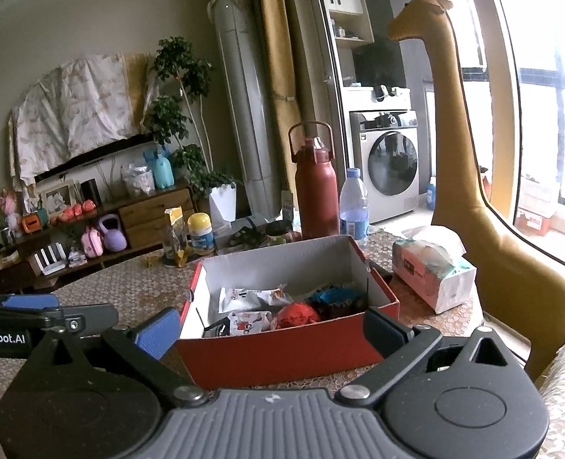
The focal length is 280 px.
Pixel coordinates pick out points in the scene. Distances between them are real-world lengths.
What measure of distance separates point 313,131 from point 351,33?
117.9cm

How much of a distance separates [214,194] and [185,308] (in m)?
1.56

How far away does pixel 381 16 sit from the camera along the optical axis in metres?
1.77

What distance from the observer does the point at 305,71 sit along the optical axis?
1549 millimetres

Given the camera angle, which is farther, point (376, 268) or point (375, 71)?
point (375, 71)

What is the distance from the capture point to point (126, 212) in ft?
5.45

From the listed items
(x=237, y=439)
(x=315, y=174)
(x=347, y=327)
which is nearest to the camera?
(x=237, y=439)

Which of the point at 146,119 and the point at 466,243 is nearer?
the point at 466,243

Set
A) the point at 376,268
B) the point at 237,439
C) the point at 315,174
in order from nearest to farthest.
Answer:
the point at 237,439
the point at 376,268
the point at 315,174

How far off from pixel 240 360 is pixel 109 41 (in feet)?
7.32

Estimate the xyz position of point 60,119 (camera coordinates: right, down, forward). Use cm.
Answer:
(-156.3, -80.8, 145.5)

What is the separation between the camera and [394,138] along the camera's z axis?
1.88m

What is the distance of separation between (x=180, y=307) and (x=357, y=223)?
424mm

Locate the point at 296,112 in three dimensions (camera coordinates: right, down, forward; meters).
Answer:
(0.095, -0.752, 1.719)

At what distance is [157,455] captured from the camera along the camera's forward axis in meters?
0.03

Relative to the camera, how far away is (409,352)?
71 millimetres

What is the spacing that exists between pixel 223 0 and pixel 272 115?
3.000 ft

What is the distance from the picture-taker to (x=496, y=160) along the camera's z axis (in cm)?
75.3

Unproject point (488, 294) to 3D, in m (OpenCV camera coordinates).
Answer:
(0.620, 0.184, 0.674)

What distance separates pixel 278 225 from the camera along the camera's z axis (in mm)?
656

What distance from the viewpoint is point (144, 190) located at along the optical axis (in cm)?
172.7

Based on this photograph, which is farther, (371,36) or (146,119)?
(371,36)

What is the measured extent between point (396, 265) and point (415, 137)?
1.83m
